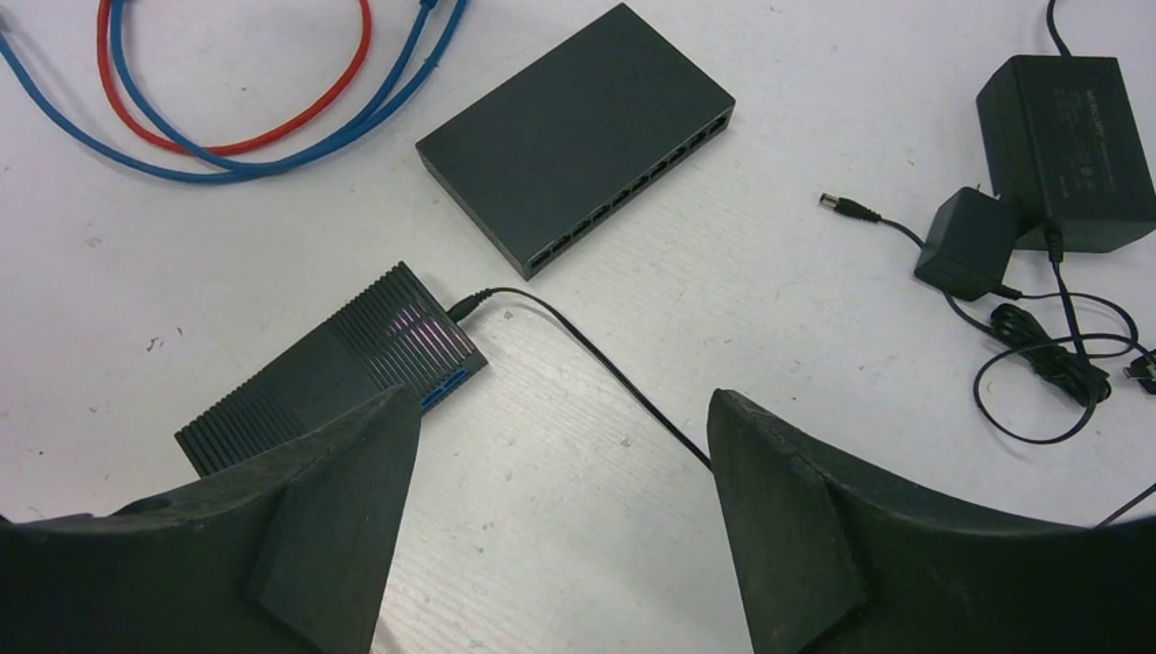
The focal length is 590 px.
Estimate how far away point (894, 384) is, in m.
0.309
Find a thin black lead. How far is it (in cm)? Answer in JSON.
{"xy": [611, 368], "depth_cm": 31.4}
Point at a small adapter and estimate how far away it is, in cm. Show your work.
Position in the image: (971, 243)
Opposite edges: (950, 295), (989, 196)
Size in pixels = √((989 - 950)² + (295 - 196)²) = 106 px
True size ≈ 5.5 cm
Distance from the camera = focal length · true size / size in pixels = 590 · 5.5 / 106 = 30.6 cm
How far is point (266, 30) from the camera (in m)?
0.399
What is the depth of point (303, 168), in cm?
36.3
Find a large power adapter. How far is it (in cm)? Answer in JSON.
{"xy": [1070, 135], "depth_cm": 31.2}
